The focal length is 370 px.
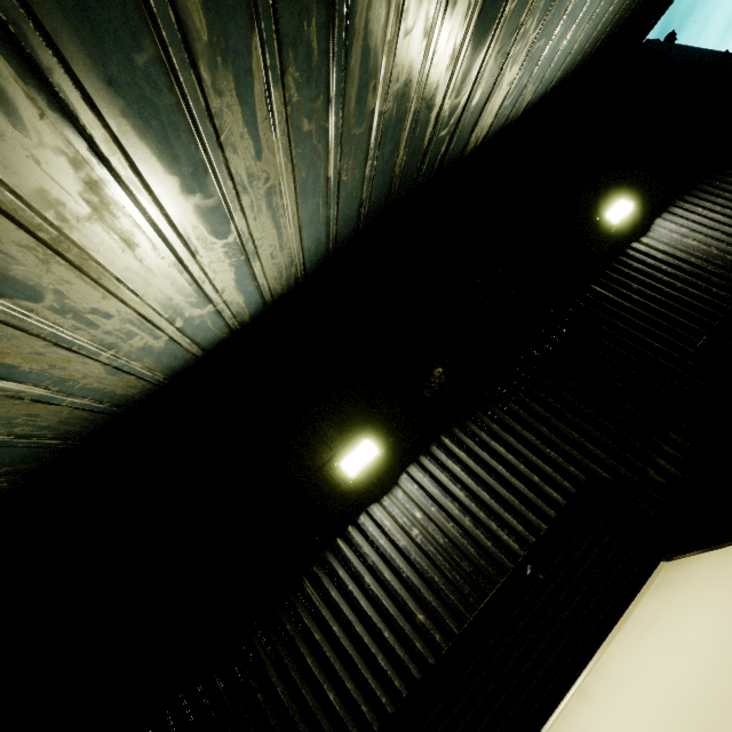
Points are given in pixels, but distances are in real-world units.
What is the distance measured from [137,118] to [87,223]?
609 millimetres

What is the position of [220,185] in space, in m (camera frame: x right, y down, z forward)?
(-0.94, -1.16, 2.36)

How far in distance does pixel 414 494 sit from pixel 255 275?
2785mm

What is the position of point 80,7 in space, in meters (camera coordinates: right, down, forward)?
(-1.00, -1.25, 1.28)

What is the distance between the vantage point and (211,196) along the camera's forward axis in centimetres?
237

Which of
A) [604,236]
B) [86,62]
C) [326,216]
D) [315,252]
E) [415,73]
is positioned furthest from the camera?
[604,236]

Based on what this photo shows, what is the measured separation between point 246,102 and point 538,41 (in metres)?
3.81

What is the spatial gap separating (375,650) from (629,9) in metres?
8.73

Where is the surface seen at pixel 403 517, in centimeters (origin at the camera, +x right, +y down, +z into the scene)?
(39, 158, 382)

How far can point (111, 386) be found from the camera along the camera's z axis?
3.26 meters

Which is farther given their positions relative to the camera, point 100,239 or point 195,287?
point 195,287

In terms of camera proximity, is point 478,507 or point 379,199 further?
point 379,199

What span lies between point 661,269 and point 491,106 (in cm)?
304

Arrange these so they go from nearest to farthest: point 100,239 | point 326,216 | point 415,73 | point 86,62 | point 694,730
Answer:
point 86,62, point 694,730, point 100,239, point 415,73, point 326,216

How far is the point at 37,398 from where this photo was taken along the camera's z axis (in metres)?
2.69

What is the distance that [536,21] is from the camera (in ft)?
11.9

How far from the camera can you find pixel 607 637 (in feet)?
9.87

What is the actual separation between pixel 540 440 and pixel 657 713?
239 centimetres

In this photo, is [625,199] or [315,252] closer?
[315,252]

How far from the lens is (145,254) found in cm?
236

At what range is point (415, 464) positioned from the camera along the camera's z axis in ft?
13.3

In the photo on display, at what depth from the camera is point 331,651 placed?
3.36 m

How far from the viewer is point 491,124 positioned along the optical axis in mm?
4867
